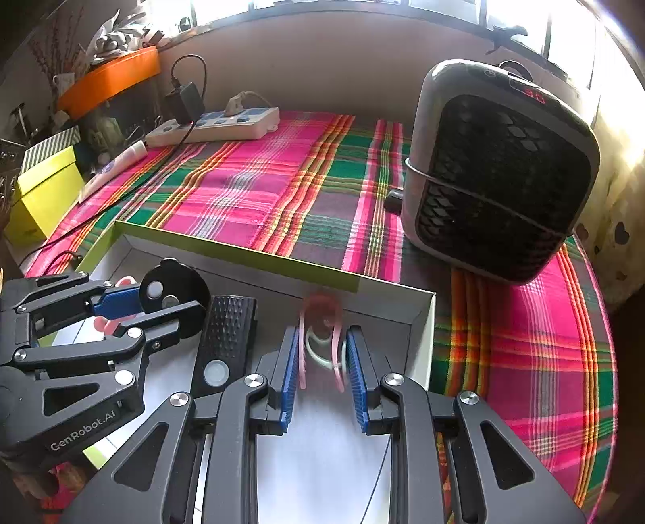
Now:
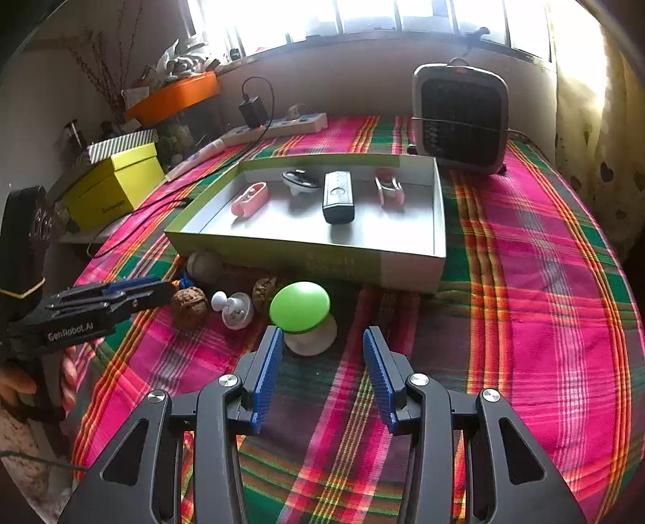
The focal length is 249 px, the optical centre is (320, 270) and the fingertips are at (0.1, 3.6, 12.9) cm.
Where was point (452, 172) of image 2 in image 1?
[454, 269]
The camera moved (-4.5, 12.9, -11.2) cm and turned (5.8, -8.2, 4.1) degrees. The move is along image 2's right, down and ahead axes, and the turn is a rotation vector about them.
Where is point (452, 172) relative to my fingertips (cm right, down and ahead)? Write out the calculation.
Same point in image 1: (454, 269)
Lens distortion: too large to triangulate
Depth ≈ 25.2 cm
Right of the camera ≈ 15.9 cm
Down from the camera ≈ -11.8 cm
From the fingertips = (right, down, depth) - fingertips = (15.9, -11.8, 25.2) - (0.1, 3.6, 12.9) = (15.8, -15.4, 12.3) cm
Is that point where the fingertips would close? no
